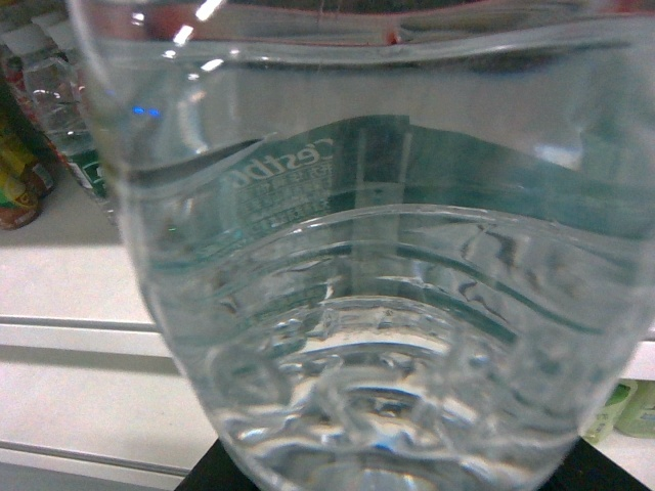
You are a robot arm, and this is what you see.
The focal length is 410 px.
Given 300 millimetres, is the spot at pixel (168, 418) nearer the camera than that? no
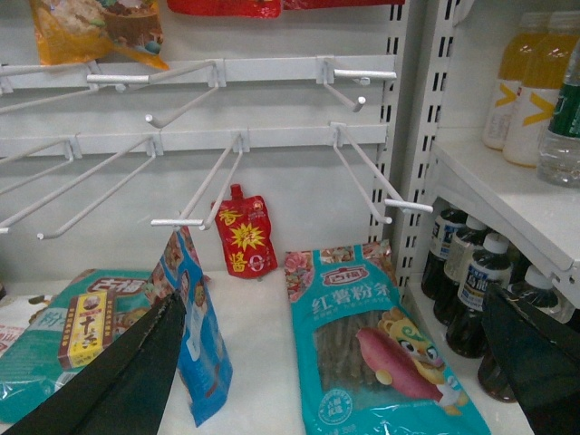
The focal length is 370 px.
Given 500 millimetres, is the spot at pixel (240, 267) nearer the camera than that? no
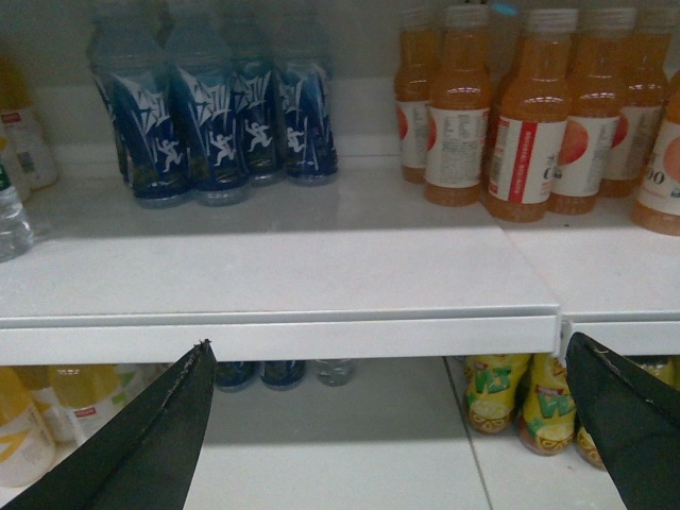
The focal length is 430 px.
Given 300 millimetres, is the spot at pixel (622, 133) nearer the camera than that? no
